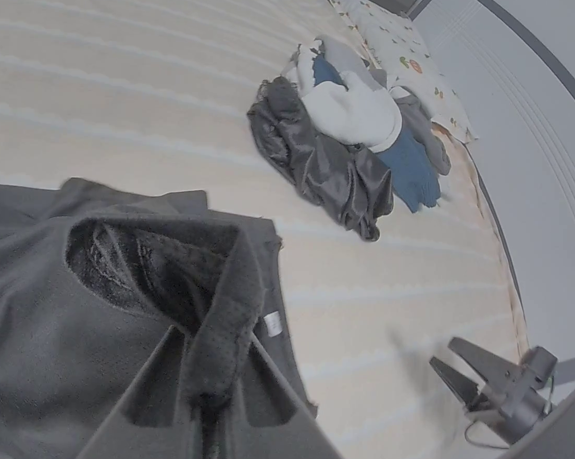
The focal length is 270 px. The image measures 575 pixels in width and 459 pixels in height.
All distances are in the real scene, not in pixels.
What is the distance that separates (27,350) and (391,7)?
5.324ft

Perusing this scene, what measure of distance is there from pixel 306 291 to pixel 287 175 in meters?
0.14

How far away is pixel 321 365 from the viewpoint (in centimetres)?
27.5

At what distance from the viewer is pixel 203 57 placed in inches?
13.30

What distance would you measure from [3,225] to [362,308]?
0.37 metres

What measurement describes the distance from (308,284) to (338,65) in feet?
1.10

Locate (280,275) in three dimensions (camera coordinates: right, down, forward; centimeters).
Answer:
(-0.6, 4.7, 28.2)

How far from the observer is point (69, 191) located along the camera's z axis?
0.535ft

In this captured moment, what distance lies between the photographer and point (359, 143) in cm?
35.9

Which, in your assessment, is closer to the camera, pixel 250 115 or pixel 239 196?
pixel 239 196

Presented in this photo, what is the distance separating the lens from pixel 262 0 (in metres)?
0.56

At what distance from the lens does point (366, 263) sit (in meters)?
0.37

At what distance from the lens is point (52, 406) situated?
11.4 cm

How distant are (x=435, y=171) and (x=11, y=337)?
2.209ft

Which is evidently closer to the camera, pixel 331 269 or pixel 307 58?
pixel 331 269

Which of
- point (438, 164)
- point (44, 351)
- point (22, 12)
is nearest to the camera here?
point (44, 351)

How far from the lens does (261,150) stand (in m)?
0.32

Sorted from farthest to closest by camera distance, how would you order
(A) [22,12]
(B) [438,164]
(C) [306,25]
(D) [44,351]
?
(C) [306,25]
(B) [438,164]
(A) [22,12]
(D) [44,351]

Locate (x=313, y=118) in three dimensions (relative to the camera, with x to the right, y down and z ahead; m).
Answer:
(0.038, -0.141, 0.338)

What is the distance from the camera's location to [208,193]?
0.26 m

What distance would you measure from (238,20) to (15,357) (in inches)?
24.40

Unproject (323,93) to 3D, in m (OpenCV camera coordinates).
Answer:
(0.056, -0.179, 0.341)

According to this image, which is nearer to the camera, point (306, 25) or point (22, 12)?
point (22, 12)
